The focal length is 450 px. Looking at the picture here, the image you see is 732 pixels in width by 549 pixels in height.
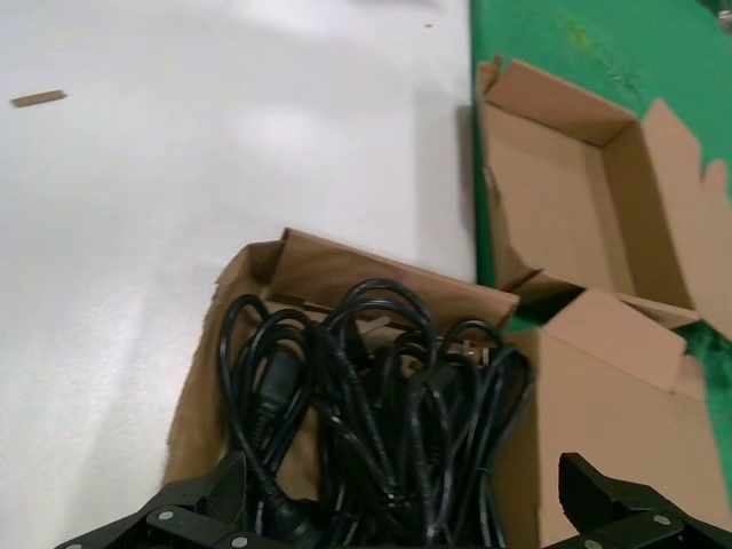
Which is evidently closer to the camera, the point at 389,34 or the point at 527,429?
the point at 527,429

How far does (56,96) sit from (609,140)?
1.810 ft

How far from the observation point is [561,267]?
0.43m

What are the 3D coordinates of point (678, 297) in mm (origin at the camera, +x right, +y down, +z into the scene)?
(288, 19, 412)

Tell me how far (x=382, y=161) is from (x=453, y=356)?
0.19 metres

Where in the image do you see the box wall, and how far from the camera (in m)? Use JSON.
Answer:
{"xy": [378, 271], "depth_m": 0.298}

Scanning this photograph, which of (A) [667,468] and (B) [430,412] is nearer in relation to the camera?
(B) [430,412]

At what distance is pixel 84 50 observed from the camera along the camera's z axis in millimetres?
354

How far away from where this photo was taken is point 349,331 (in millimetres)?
296

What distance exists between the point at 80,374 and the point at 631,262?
49.5 cm

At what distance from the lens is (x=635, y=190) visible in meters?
0.48

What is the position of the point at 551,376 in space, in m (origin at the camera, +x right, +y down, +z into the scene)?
(0.134, 0.073, 0.326)

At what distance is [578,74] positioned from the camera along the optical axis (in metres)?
0.59

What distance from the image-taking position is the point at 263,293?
31.3 cm

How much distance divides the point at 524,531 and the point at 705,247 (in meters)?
0.40

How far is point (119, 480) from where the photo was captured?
24.6 centimetres

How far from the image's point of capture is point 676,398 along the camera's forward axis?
0.40 m

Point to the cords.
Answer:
[378,424]

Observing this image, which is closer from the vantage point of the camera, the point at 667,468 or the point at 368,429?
the point at 368,429
